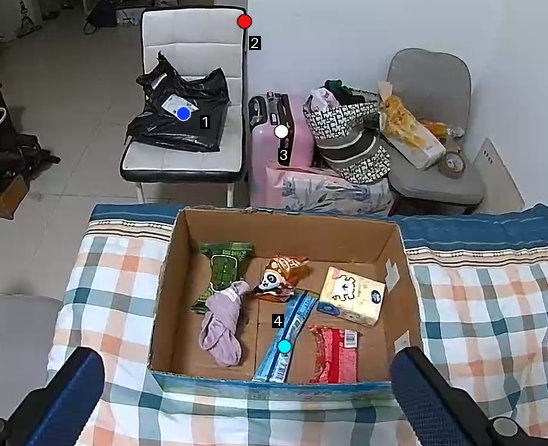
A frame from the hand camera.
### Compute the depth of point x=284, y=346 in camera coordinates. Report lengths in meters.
The z-distance from the camera to point x=284, y=346 is 0.491 metres.

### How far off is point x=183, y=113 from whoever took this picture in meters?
The range from the camera to point x=183, y=113 is 1.259 metres.

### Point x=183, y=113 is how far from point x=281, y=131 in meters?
distance from point x=281, y=131 to point x=183, y=113 is roughly 0.362 metres

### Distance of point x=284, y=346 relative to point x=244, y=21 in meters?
The 3D distance between point x=244, y=21 and point x=284, y=346 comes to 1.158 metres.

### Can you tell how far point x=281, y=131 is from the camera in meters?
Judging by eye, point x=281, y=131 is 1.260 metres from the camera.

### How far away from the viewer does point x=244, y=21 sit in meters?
Point x=244, y=21 appears at a camera distance of 1.194 metres.

